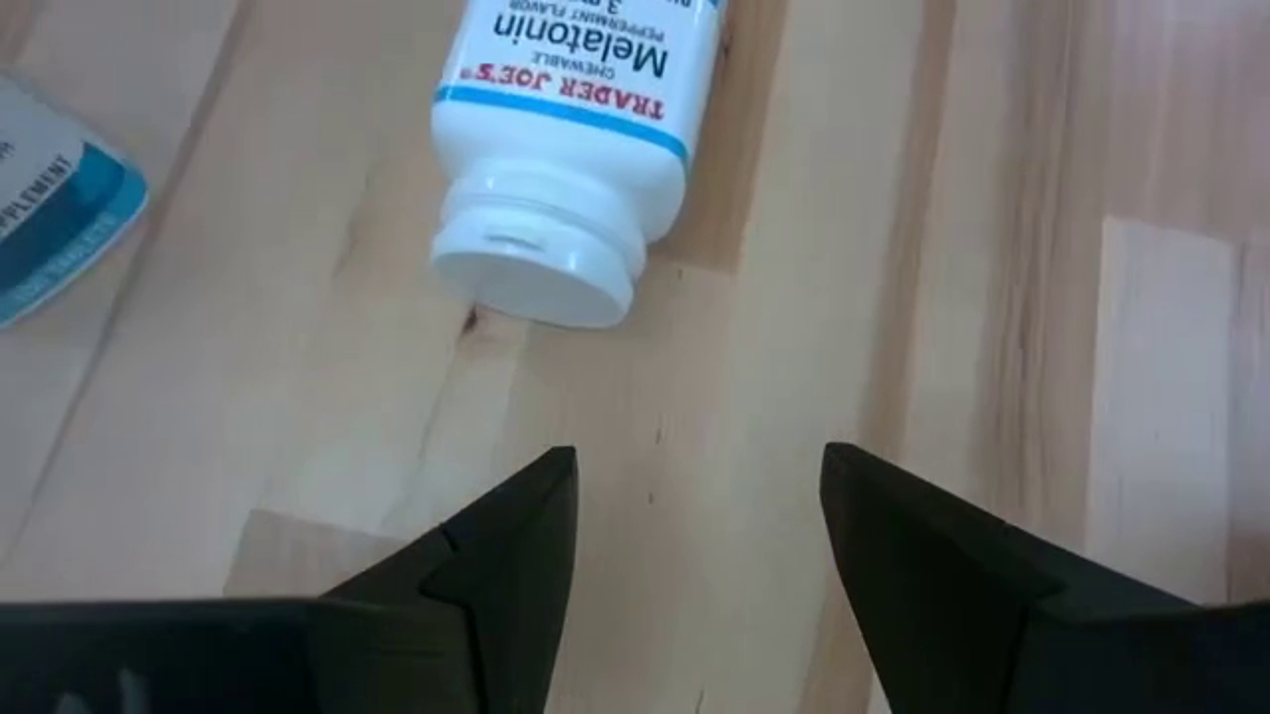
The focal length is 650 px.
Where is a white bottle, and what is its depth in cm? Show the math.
Location: (576, 86)
Edges: (434, 122), (687, 171)
Size in the image = √((687 − 434)² + (171 − 122)²) = 258 px
Physical size ≈ 4.6 cm
Depth = focal length × physical size / size in the image = 650 × 4.6 / 258 = 11.6 cm
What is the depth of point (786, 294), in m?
0.148
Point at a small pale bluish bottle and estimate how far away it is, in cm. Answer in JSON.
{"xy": [72, 187], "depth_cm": 12.5}
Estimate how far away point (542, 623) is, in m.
0.082
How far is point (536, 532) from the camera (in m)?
0.078
